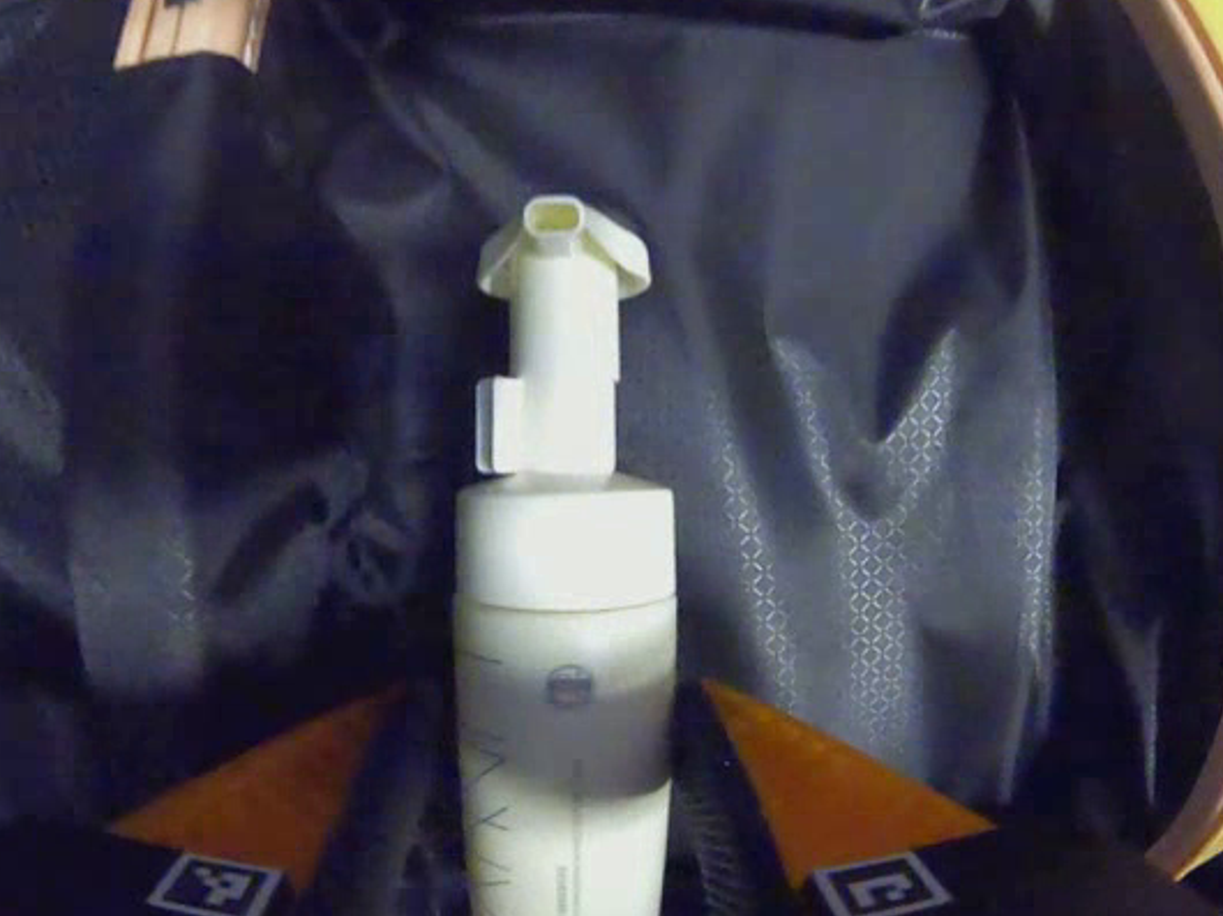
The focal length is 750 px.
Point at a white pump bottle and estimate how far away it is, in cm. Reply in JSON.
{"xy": [568, 529], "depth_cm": 11.1}
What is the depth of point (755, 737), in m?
0.106
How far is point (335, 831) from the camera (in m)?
0.077
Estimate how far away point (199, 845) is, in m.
0.067
